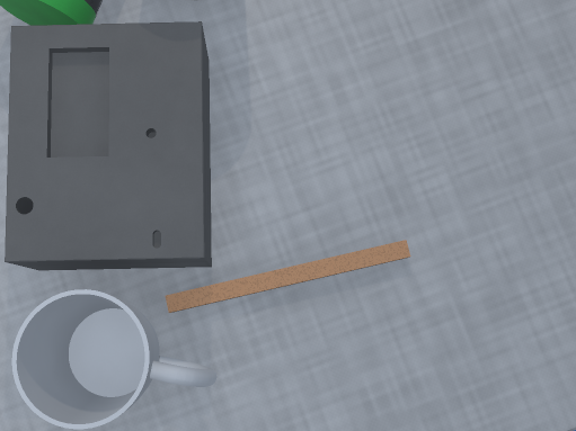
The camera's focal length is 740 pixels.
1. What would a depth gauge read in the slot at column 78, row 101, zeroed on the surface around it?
0.7 cm
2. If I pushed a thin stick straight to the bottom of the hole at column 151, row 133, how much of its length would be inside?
0.9 cm
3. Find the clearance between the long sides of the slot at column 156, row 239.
0.5 cm
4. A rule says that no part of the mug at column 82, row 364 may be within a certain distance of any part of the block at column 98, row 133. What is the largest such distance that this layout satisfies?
1.8 cm
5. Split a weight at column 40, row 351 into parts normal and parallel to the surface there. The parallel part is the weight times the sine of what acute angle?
87°
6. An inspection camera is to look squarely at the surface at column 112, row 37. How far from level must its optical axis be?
90°
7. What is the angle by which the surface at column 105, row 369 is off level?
0°
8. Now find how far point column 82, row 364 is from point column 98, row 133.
15.0 cm
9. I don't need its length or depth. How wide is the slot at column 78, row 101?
3.6 cm
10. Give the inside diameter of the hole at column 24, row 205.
1.0 cm
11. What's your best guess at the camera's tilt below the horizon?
81°
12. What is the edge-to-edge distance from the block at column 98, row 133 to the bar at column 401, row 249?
1.2 cm
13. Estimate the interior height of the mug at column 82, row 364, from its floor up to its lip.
8.6 cm
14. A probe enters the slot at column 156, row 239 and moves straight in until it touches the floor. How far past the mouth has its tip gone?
0.5 cm
